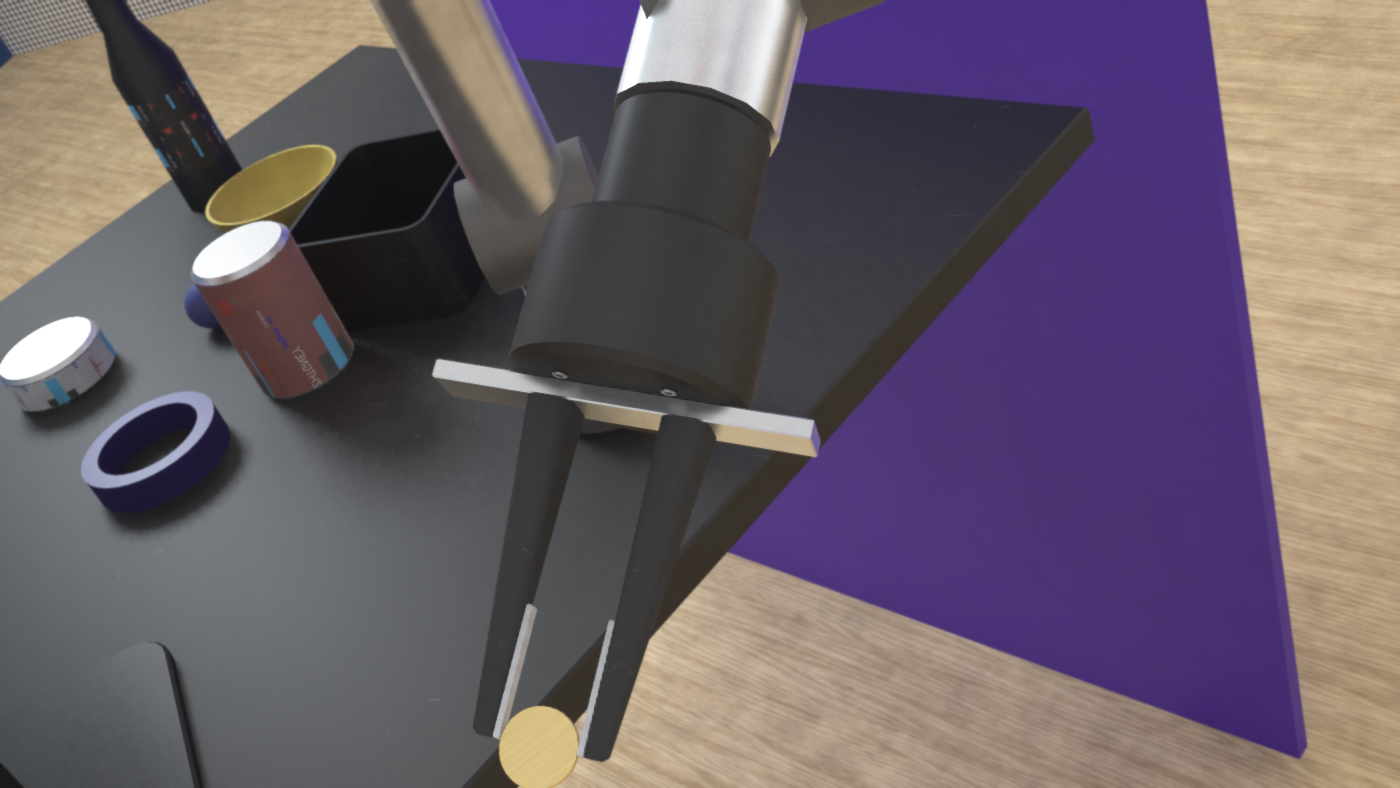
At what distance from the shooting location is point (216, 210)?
4.382 ft

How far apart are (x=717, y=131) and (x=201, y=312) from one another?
2.740 ft

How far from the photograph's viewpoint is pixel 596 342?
0.436 meters

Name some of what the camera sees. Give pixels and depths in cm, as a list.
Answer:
- can [57, 365]: 119.2 cm

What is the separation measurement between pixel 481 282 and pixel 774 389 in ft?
1.023

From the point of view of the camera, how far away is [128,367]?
122.7cm

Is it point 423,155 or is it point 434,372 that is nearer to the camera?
point 434,372

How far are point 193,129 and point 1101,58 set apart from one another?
790 mm

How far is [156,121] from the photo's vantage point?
53.64 inches

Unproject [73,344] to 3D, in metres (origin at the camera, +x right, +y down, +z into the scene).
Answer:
(-0.494, -0.039, 1.210)

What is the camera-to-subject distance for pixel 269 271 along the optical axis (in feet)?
3.437

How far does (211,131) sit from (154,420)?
1.252ft

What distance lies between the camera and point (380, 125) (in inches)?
56.95

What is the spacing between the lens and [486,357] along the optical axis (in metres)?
1.065

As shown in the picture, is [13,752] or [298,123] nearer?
[13,752]

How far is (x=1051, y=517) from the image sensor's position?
1.646 metres

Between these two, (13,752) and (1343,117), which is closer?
(13,752)

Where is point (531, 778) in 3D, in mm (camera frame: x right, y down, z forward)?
(-48, 109, 435)
